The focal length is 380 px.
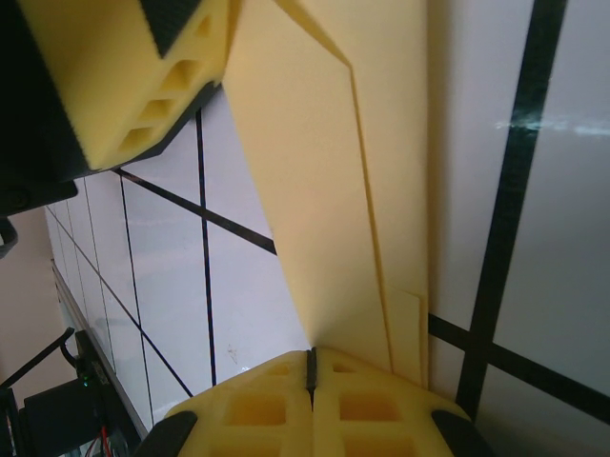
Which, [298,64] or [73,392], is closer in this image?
[298,64]

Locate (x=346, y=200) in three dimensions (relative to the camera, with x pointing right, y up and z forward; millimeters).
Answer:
(8, 6, 76)

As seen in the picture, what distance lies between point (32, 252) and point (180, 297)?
1.770ft

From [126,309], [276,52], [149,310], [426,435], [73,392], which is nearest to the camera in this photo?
[426,435]

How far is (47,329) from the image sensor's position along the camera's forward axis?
626 millimetres

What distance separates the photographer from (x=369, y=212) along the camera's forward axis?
2.87 inches

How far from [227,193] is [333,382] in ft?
0.226

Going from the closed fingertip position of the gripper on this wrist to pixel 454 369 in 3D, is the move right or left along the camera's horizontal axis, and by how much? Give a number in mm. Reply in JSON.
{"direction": "right", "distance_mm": 25}

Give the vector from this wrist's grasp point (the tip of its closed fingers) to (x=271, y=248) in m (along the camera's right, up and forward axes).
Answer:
(-0.011, 0.030, 0.013)

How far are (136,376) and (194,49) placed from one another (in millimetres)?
264

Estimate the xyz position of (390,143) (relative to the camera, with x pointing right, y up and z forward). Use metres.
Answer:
(0.015, 0.016, 0.066)

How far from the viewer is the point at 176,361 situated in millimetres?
193

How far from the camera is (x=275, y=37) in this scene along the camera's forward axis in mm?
76

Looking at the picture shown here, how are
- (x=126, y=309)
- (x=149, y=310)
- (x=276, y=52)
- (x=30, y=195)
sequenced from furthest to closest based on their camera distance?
(x=126, y=309) > (x=149, y=310) > (x=30, y=195) > (x=276, y=52)

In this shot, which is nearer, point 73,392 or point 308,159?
point 308,159

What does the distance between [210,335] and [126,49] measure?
0.365 feet

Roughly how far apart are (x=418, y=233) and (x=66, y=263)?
50.7cm

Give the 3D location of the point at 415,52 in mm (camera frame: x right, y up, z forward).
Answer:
(17, 28, 59)

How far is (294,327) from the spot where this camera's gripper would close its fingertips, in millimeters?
15

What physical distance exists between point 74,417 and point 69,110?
1.206 ft

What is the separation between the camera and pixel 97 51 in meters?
0.075

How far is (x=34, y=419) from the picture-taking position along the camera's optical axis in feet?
1.102

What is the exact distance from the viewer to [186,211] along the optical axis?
14.6 centimetres

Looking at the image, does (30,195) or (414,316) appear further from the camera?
(30,195)

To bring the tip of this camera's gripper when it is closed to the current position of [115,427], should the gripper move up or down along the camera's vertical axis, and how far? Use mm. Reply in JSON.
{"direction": "down", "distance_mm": 143}

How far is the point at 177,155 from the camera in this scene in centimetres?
14.2

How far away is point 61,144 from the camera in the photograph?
0.309 ft
